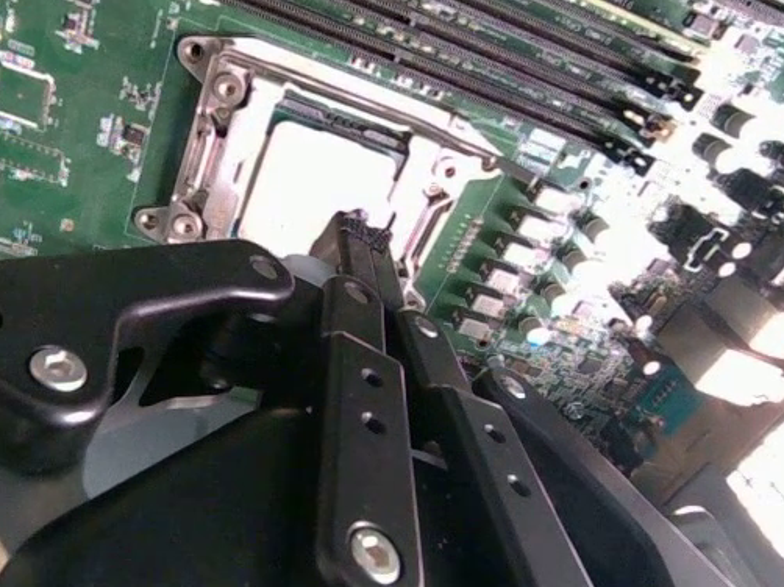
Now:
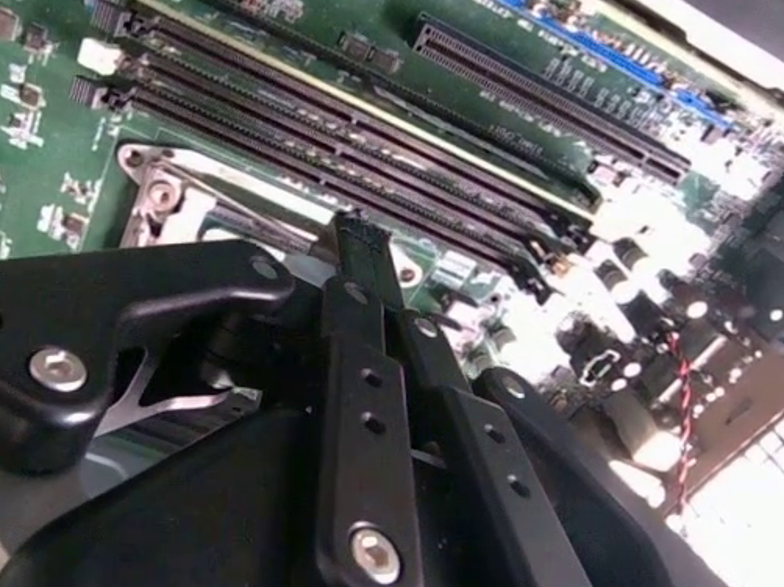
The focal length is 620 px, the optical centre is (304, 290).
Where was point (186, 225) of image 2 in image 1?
[254, 122]
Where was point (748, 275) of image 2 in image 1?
out of view
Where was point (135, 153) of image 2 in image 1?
[195, 47]
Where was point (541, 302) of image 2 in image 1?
[641, 173]
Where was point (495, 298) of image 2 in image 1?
[585, 184]
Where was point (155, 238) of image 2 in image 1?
[222, 141]
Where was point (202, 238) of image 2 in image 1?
[270, 136]
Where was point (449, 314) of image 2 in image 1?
[537, 203]
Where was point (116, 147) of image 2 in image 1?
[175, 42]
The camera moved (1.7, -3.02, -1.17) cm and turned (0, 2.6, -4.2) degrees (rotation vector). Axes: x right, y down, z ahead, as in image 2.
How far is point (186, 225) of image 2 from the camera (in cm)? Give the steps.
In image 1: (254, 122)
Lens distortion: small
Without the rotation = (254, 122) rotated by (0, -2.6, 4.2) degrees = (238, 117)
Shift in y = 117 - 225 = -108 px
Pixels from centre = 117 - 290 = -173 px
Depth = (focal length · move down - pixels from centre · move ahead) / shift = (620 · (-3.02) - (-173) · (-1.17)) / (-108) = (-1872.4 - 202.41) / (-108) = -2074.81 / (-108) = 19.2 cm
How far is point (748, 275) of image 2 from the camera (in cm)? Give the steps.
In image 1: out of view, so can't triangulate
Estimated depth ≈ 20.5 cm
